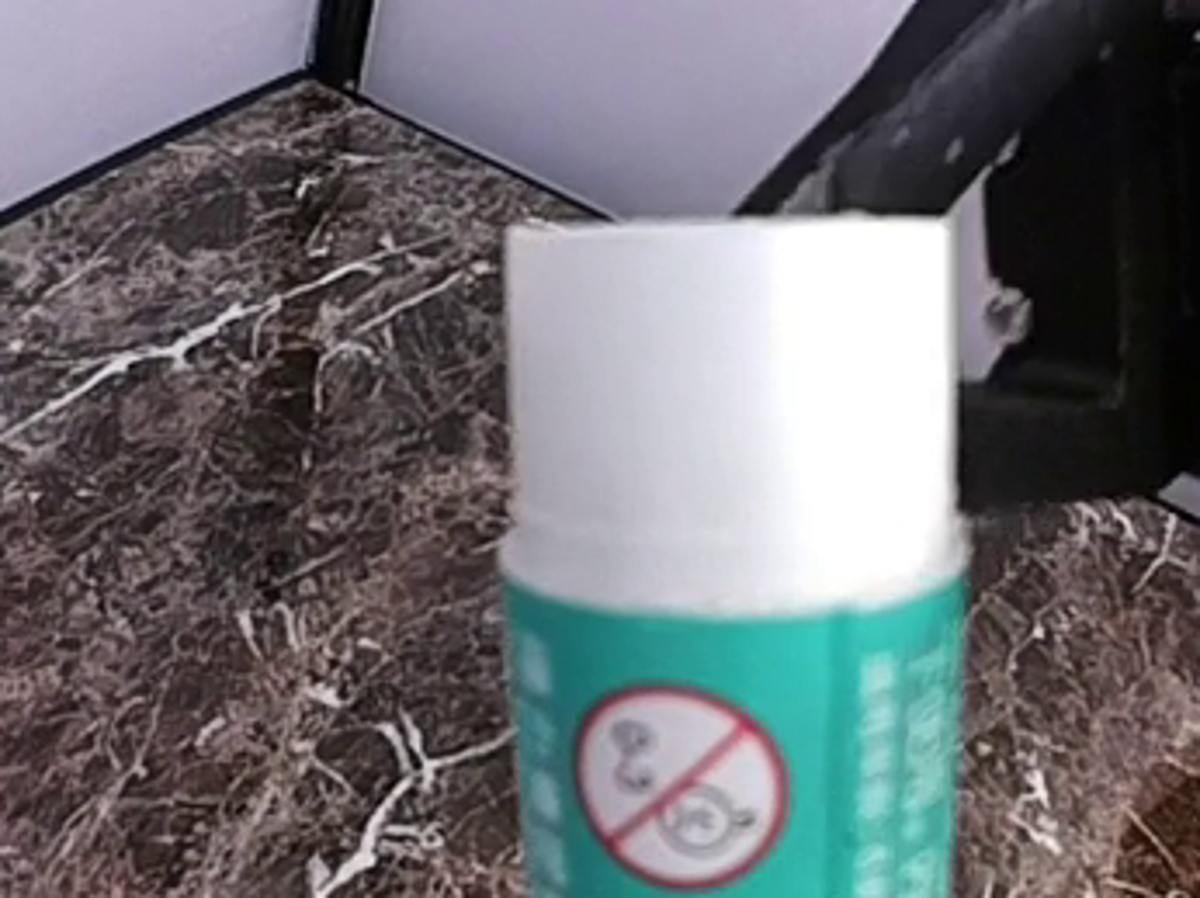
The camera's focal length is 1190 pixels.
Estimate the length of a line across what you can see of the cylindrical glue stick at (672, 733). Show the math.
Physical span: about 2.1 cm
Edge pixels: (518, 733), (955, 733)
Apparent span = 955 - 518 = 437 px
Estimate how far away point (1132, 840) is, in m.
0.482
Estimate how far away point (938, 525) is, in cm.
5.3
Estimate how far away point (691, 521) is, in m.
0.050
